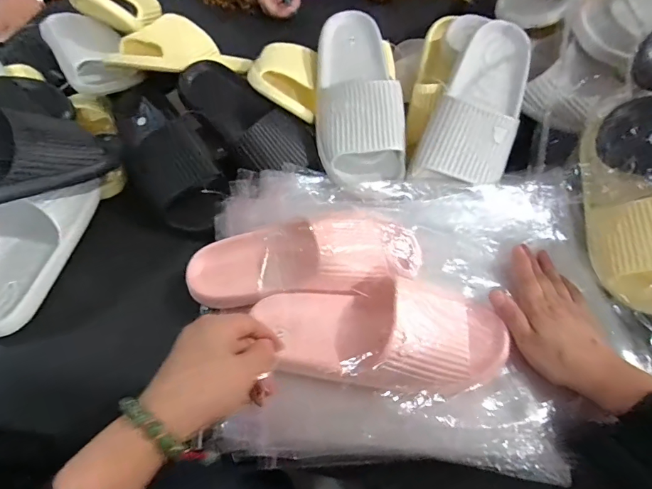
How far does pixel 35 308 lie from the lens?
18.91 inches

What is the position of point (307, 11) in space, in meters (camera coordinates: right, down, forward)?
(-0.040, -0.505, 0.941)

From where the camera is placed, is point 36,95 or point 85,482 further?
point 36,95

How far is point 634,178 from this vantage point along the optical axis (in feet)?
1.415

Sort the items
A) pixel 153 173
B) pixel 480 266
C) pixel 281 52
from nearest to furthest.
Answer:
pixel 480 266
pixel 153 173
pixel 281 52

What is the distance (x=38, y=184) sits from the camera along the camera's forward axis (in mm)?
488

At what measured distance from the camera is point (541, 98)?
0.553 metres

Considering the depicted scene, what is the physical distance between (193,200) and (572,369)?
46.0 cm

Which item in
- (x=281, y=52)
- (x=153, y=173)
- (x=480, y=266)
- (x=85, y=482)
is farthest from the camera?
(x=281, y=52)

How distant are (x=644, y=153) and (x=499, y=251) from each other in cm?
16.7

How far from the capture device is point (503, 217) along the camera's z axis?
501 mm

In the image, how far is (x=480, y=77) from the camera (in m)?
0.545

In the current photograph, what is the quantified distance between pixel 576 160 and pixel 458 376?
34.3cm

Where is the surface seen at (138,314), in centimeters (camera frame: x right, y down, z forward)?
(-28.2, 10.6, 61.0)

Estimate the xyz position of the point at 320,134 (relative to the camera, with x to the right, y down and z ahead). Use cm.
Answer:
(-0.7, -14.1, 54.8)

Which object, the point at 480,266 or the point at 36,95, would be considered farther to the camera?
the point at 36,95

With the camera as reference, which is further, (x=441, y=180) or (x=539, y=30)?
(x=539, y=30)

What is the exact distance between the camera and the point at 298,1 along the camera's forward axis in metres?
0.858

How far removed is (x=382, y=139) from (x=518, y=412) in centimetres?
34.2

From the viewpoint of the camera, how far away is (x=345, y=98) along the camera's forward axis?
0.520 meters

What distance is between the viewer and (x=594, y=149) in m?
0.490

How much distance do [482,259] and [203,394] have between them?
33.7cm

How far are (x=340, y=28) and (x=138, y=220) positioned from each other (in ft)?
1.292
